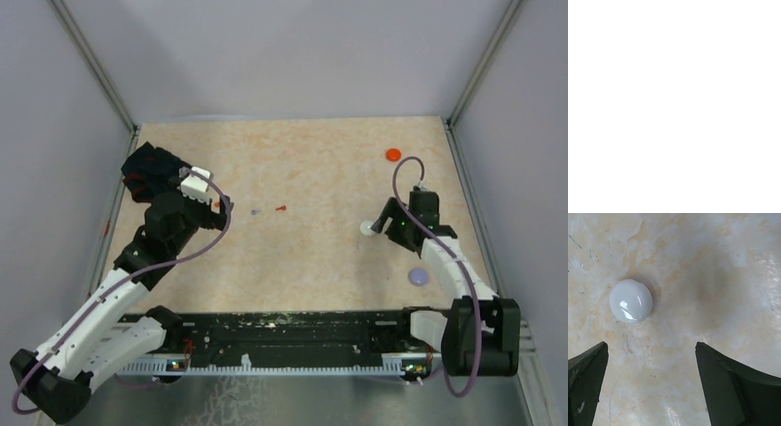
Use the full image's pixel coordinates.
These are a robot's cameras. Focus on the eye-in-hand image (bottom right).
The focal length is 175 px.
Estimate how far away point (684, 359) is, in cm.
20.1
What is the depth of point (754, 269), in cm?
15.1
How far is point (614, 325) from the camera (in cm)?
22.3
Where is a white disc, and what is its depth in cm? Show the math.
Pixel: (631, 300)
Opposite edges: (631, 279), (631, 322)
Size in the image = 322 - 279 = 43 px
Real size ≈ 4.6 cm
Distance from the camera = focal length × real size / size in the image = 175 × 4.6 / 43 = 18.7 cm
